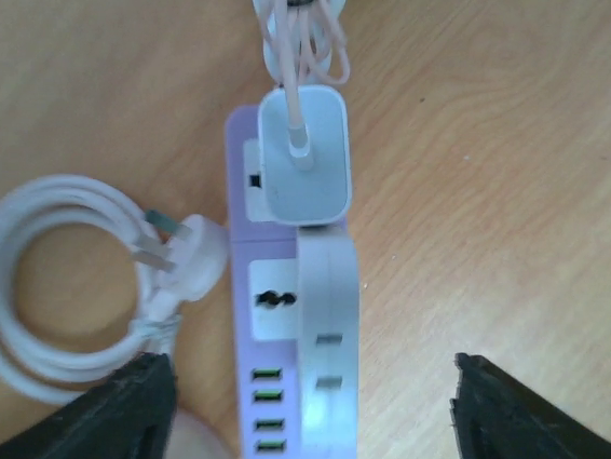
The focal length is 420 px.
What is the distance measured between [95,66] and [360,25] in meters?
0.129

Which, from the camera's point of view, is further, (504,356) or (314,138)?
(504,356)

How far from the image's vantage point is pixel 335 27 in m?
0.173

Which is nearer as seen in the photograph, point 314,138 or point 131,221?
point 314,138

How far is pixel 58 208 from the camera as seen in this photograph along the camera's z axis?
0.673ft

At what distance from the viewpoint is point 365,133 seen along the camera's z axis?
198mm

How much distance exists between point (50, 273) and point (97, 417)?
0.572ft

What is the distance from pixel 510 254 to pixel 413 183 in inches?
2.22

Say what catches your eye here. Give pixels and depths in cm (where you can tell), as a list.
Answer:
- white plug (190,248): 17.5 cm
- purple power strip (292,435): 17.5 cm
- free socket (275,299): 17.4 cm
- white charger (308,167): 12.6 cm
- thin bundled cable (306,22)

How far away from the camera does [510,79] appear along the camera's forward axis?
0.636 feet

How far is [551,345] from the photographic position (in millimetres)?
198

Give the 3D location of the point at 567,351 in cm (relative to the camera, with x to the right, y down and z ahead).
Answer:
(12.5, 5.8, 19.8)

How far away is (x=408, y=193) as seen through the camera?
0.199 m

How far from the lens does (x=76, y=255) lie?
209mm

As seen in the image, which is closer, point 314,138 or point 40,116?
point 314,138

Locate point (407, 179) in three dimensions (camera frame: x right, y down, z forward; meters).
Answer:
(0.048, -0.023, 0.198)

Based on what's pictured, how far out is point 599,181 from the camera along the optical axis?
0.194 metres

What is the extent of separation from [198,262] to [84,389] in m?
0.100
